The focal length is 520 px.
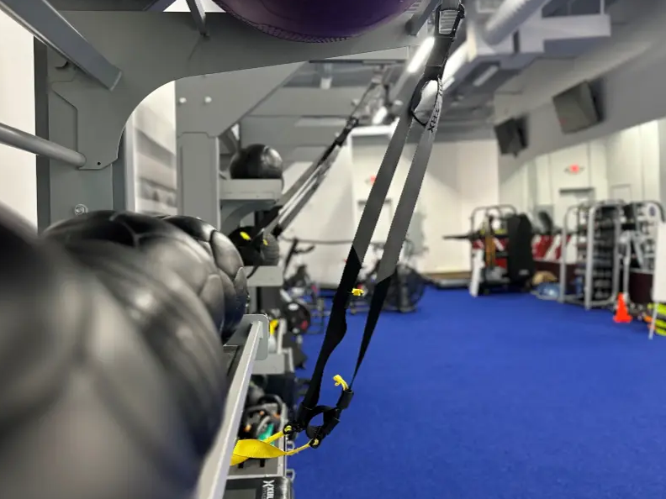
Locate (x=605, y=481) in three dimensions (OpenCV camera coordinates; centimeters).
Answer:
(103, 88, 199)

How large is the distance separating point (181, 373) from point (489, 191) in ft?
43.4

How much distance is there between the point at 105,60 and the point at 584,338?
4.85 m

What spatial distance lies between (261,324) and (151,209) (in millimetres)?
1281

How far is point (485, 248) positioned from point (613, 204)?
262 cm

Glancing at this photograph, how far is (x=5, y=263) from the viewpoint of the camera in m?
0.23

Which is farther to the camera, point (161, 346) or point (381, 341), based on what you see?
point (381, 341)

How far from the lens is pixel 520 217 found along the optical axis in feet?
27.8

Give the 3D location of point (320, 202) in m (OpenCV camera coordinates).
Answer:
(-0.24, -0.91, 9.93)

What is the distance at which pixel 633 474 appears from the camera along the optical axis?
205 cm

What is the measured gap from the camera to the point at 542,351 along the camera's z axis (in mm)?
4337

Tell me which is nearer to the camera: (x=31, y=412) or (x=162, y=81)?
(x=31, y=412)

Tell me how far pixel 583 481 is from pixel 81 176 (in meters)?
2.02

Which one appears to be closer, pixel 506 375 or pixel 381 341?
pixel 506 375

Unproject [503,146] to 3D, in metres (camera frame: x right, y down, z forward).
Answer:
(3.28, -1.99, 10.23)

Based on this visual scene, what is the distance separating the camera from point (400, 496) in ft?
6.15

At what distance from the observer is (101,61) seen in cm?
98

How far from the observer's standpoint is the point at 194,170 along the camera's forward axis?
2.16 metres

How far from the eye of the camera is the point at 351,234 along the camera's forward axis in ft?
32.1

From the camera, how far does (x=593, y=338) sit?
486cm

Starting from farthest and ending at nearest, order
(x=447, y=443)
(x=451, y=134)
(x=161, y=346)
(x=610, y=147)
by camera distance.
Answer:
1. (x=451, y=134)
2. (x=610, y=147)
3. (x=447, y=443)
4. (x=161, y=346)

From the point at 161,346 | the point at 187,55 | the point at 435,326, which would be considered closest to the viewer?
the point at 161,346

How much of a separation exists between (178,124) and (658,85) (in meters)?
6.34
